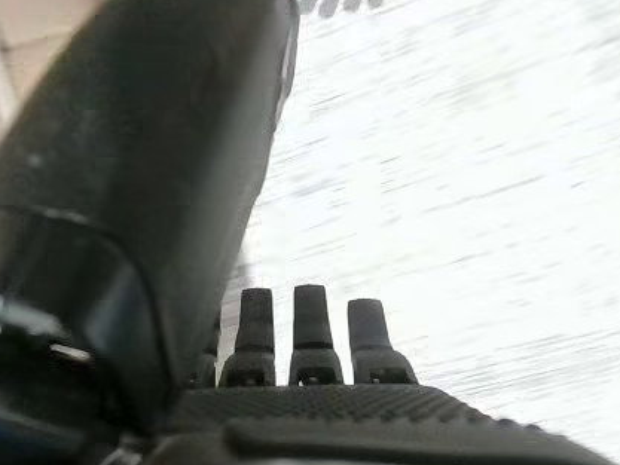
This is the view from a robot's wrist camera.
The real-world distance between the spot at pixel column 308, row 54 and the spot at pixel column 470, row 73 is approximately 18.2 centimetres.
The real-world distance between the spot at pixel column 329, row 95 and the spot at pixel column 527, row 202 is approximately 26.8 centimetres.
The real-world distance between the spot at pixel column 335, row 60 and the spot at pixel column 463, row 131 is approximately 16.9 centimetres.
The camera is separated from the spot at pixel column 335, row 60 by 54.5 centimetres.
